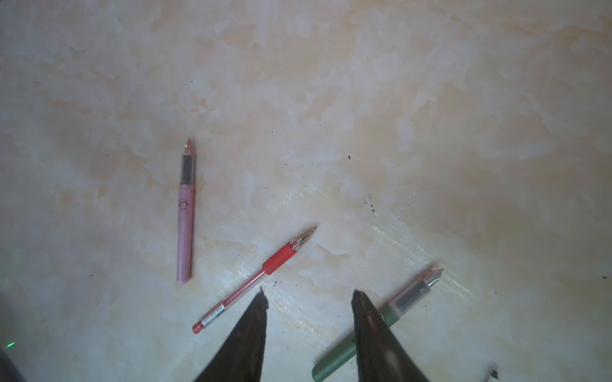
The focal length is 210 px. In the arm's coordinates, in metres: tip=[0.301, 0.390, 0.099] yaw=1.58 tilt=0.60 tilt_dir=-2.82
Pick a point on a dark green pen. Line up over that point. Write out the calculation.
Dark green pen: at (396, 308)
Going straight down, the gripper lands at: (327, 257)
Error right in the image: about 0.051 m
Error up in the image: about -0.029 m
Image right, in the arm's axes = (cos(yaw), sin(yaw)) = (cos(1.58), sin(1.58)) = (-0.009, 1.000)
Image up, in the arm's axes = (-sin(yaw), cos(yaw)) = (-1.000, -0.009)
Move = error right * image right + error up * image up = 0.051 * (-0.009, 1.000) + (-0.029) * (-1.000, -0.009) = (0.029, 0.051) m
Target = tip + move = (0.301, 0.390) + (0.029, 0.051) = (0.330, 0.441) m
Length of the move = sqrt(0.029^2 + 0.051^2) = 0.059 m
Lined up to begin with (within 0.02 m)? 0.059 >= 0.02, so no
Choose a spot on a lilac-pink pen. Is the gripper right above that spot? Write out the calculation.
Lilac-pink pen: at (188, 159)
Going straight down, the gripper lands at: (327, 257)
Error right in the image: about -0.128 m
Error up in the image: about 0.080 m
Image right, in the arm's axes = (cos(yaw), sin(yaw)) = (cos(1.58), sin(1.58)) = (-0.009, 1.000)
Image up, in the arm's axes = (-sin(yaw), cos(yaw)) = (-1.000, -0.009)
Move = error right * image right + error up * image up = -0.128 * (-0.009, 1.000) + 0.080 * (-1.000, -0.009) = (-0.079, -0.129) m
Target = tip + move = (0.301, 0.390) + (-0.079, -0.129) = (0.222, 0.261) m
Length of the move = sqrt((-0.079)^2 + (-0.129)^2) = 0.151 m
Lined up (within 0.02 m)? 0.151 >= 0.02, so no
